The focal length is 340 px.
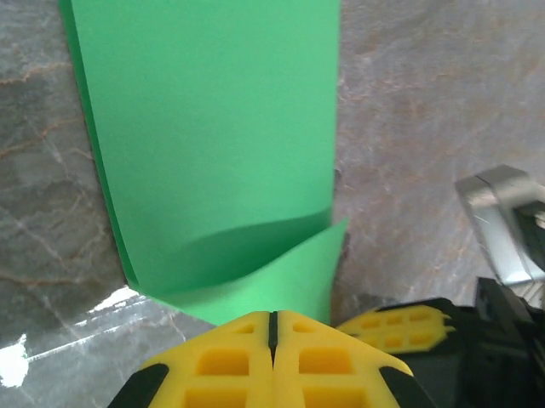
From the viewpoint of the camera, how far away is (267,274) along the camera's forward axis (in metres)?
0.14

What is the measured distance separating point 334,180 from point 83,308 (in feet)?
0.37

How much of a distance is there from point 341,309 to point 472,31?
0.641 ft

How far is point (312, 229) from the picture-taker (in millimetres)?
151

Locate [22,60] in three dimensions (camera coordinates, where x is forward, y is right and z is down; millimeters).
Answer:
(76, -56, -33)

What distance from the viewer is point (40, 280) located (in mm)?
88

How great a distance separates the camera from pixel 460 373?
4.98 inches

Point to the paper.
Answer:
[212,127]

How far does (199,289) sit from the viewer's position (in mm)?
119

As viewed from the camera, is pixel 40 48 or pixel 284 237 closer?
pixel 40 48

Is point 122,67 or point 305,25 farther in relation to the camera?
point 305,25

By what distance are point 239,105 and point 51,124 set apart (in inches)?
2.23

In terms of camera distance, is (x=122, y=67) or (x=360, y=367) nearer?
(x=360, y=367)

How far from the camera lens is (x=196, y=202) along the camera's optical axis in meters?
0.11

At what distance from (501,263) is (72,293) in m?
0.14

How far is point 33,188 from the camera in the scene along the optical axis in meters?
0.08

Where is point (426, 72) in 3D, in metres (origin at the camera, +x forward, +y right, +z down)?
(0.189, 0.090, -0.075)

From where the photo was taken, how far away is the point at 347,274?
0.18 meters
